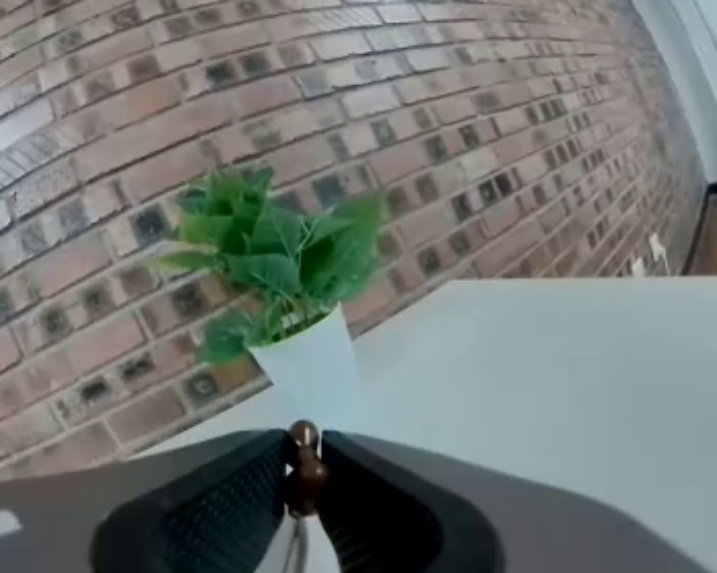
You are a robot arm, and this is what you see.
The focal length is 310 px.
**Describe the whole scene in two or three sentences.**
A leafy green plant in a white pot stands on a white surface beside a brick wall. In the foreground, a dark gripper holds a small, shiny brown object with a rounded top. The view is tilted and curved, as if taken through a wide-angle lens.

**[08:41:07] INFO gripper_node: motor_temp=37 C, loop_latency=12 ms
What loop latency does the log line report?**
12 ms

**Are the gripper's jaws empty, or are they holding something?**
Holding something

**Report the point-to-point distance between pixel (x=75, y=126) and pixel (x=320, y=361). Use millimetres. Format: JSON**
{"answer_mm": 478}

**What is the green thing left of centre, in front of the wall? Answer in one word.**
Plant

